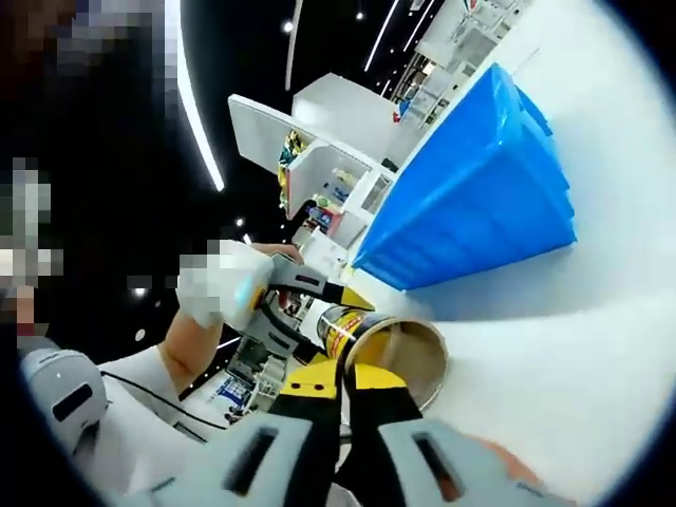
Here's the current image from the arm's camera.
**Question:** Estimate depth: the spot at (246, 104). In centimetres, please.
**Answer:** Its depth is about 113.8cm.

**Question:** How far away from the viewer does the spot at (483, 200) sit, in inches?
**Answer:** Somewhere near 3.6in.

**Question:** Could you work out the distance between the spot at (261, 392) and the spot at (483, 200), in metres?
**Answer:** The distance is about 5.699m.

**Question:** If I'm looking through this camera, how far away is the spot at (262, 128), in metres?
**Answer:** 1.306m or so.

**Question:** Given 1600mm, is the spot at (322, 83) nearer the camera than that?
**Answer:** No

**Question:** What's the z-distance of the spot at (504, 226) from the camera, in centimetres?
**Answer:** Maybe 9.8cm.

